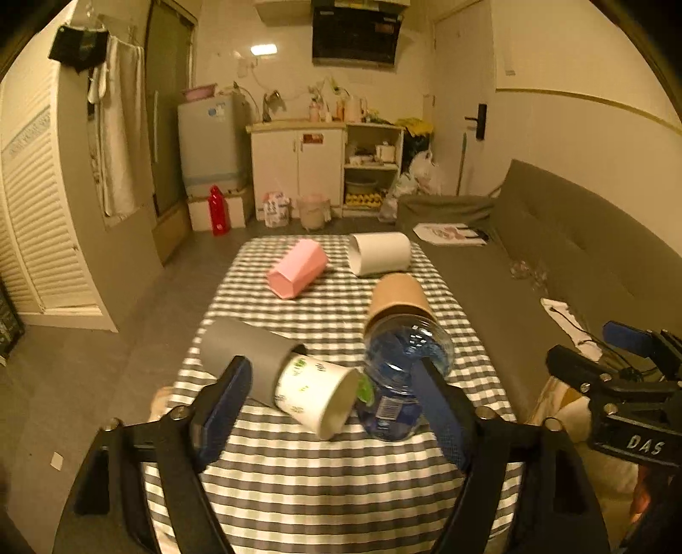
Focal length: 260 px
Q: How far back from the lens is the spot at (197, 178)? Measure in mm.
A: Roughly 1702 millimeters.
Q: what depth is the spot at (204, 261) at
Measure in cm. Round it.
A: Somewhere near 154 centimeters.
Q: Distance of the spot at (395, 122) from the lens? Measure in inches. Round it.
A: 78 inches or so.
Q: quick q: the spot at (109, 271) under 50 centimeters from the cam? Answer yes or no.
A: No.
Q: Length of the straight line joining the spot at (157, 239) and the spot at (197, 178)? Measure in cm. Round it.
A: Roughly 61 centimeters.
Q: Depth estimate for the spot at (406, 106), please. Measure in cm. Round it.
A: Looks like 191 centimeters.
